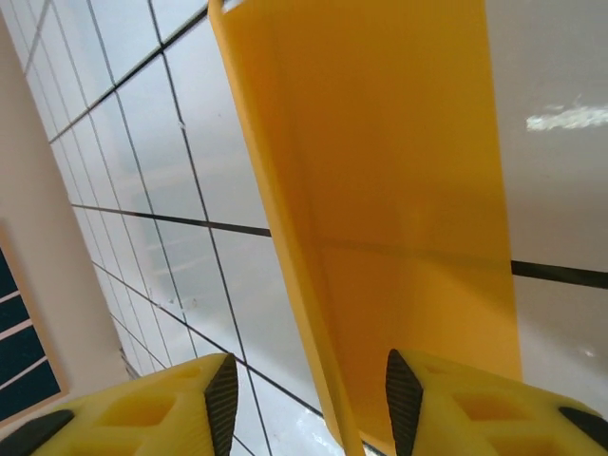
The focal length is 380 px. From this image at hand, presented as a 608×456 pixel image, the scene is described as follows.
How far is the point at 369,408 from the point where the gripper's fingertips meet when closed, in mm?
87

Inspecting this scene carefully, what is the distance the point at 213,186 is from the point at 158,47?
0.08 m

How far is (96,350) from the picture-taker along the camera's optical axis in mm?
697

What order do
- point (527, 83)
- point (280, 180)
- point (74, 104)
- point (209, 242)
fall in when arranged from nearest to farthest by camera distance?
1. point (527, 83)
2. point (280, 180)
3. point (209, 242)
4. point (74, 104)

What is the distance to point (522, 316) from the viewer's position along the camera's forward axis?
0.320ft

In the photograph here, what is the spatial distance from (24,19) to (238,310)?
0.46m

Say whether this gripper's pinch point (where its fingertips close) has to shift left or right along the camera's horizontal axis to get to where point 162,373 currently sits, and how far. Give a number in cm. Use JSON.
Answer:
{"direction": "left", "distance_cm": 3.1}

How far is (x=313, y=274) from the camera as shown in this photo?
0.16m

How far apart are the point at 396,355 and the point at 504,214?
0.04 meters

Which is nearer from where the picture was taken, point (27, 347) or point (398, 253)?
point (398, 253)

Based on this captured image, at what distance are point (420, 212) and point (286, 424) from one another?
0.18 m

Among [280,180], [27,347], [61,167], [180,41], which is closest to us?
[280,180]

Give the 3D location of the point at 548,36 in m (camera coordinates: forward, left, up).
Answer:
(0.075, -0.049, 0.039)

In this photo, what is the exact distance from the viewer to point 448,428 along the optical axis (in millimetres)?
61

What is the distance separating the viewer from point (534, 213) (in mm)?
87

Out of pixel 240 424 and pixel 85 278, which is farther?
pixel 85 278

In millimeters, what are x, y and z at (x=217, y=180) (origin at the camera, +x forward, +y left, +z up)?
(201, 46, 28)

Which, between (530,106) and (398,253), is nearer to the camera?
(530,106)

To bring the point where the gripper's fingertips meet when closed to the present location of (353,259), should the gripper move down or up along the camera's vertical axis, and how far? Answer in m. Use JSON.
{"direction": "up", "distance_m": 0.024}

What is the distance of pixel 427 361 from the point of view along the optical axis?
0.264ft

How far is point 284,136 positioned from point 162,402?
10.7 cm

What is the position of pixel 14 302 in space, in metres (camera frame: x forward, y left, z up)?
(0.613, 0.477, -0.116)

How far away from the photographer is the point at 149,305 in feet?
1.37

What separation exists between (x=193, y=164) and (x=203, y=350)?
0.565ft

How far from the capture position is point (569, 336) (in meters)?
0.09

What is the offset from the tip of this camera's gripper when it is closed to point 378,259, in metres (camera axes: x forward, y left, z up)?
(0.038, -0.024, 0.025)

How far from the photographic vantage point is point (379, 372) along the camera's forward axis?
150 mm
